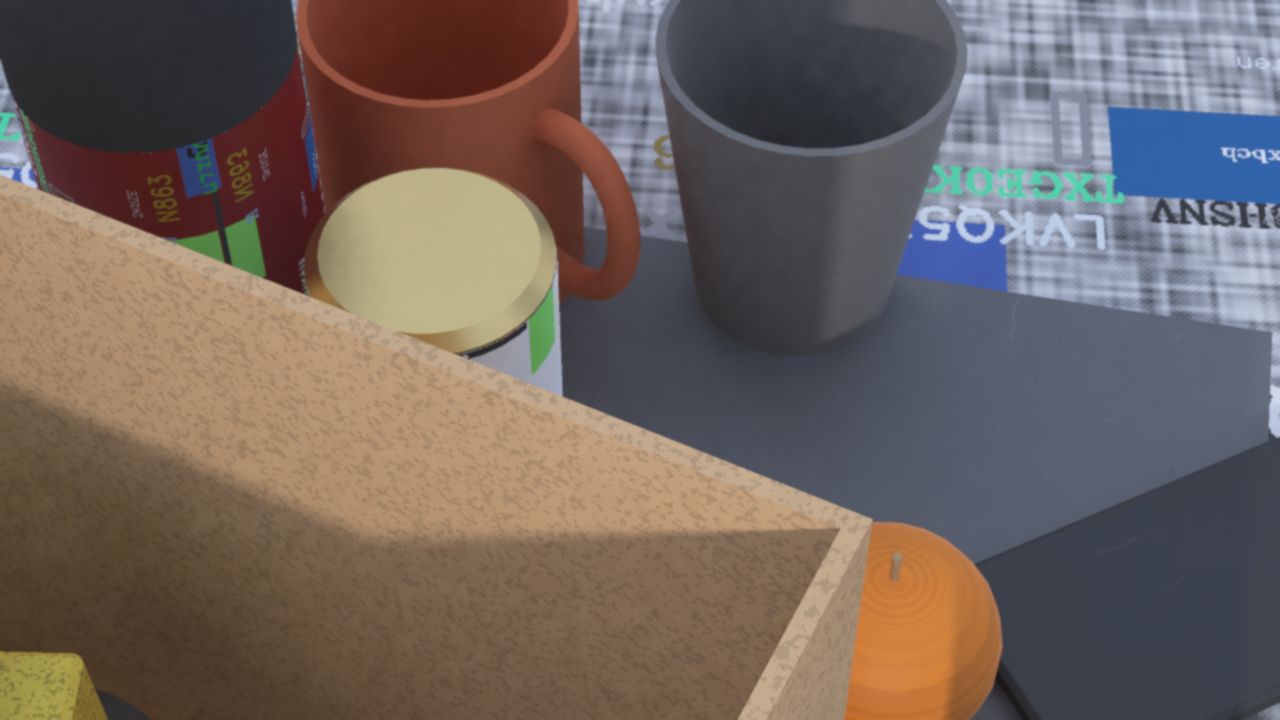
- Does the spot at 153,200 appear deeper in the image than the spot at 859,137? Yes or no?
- No.
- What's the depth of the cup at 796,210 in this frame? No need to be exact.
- ~656 millimetres.
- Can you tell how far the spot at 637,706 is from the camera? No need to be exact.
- ~496 millimetres.
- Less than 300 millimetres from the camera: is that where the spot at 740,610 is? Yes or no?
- No.
